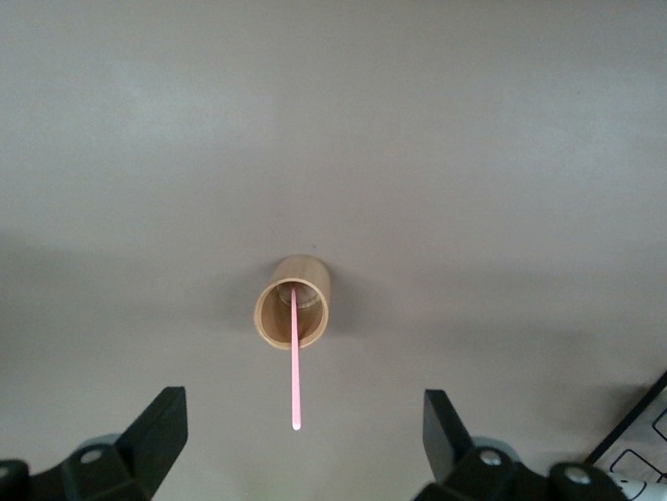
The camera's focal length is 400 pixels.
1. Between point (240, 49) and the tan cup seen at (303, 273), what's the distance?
11.4 inches
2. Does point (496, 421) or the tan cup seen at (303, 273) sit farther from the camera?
point (496, 421)
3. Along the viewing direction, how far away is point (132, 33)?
19.5 inches
